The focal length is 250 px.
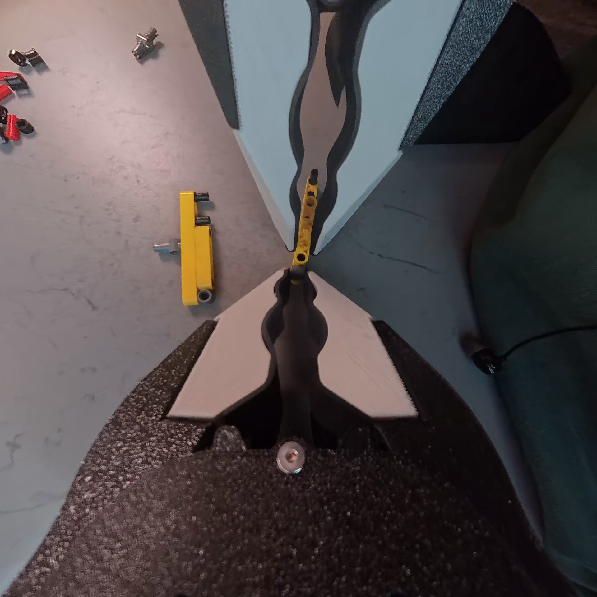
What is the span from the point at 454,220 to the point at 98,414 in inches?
9.62

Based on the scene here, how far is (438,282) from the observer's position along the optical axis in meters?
0.164

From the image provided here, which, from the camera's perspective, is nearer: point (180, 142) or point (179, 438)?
point (179, 438)

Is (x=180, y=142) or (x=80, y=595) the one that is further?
(x=180, y=142)

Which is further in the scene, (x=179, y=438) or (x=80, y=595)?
(x=179, y=438)

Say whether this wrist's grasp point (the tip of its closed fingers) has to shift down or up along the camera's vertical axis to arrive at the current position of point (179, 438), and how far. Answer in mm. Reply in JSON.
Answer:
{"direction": "down", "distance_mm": 47}

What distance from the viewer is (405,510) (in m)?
0.045

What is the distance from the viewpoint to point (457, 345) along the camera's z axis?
0.510 feet

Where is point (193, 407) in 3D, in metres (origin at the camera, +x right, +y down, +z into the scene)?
(-0.027, 0.028, 0.065)

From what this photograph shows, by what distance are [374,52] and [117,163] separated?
16.2 cm

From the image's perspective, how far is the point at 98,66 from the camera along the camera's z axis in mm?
173

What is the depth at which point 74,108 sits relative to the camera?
0.539 feet

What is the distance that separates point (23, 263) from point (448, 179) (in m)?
0.275

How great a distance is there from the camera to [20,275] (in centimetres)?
13.8

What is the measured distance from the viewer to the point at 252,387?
7.1 cm

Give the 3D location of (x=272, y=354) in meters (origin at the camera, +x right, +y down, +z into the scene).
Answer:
(-0.008, 0.018, 0.082)

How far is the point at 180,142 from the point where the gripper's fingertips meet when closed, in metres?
0.120

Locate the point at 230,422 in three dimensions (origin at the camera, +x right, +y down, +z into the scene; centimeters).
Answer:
(-1.7, 3.2, 6.4)

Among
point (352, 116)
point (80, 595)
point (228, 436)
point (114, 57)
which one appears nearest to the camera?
point (80, 595)

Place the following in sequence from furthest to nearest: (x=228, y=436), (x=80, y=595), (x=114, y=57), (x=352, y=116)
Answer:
(x=114, y=57)
(x=352, y=116)
(x=228, y=436)
(x=80, y=595)

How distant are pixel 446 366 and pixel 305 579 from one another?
5.69 inches

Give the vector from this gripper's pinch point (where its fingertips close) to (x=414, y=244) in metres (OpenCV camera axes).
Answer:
(0.078, -0.022, 0.016)

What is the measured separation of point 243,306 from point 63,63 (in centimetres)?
22.4

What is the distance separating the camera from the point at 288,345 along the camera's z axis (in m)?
0.145

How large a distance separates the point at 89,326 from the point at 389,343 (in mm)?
153

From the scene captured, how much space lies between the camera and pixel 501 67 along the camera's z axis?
7.23 inches

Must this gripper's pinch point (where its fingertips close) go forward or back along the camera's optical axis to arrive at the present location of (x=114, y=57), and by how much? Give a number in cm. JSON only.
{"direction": "forward", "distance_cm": 2.3}
